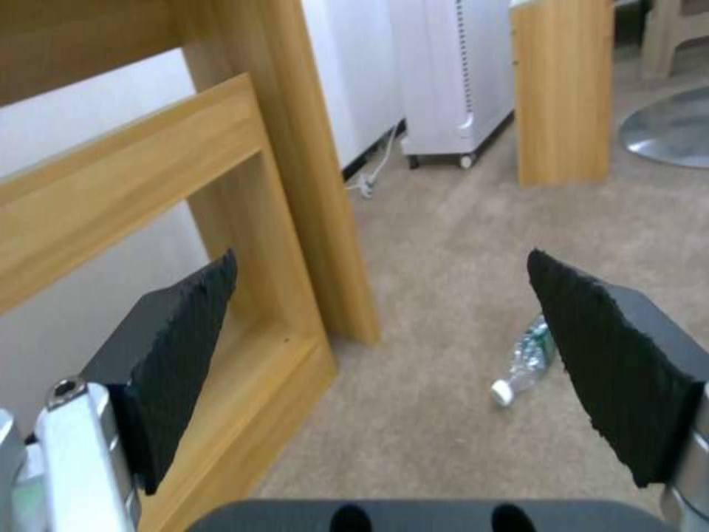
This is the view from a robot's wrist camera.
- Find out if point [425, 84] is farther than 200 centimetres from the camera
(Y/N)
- N
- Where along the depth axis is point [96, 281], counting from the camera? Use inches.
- 37 inches
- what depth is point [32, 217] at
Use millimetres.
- 383 millimetres
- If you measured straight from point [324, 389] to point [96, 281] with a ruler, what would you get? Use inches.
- 27 inches
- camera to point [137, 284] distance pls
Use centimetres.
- 101 centimetres
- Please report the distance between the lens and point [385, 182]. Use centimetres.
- 148 centimetres
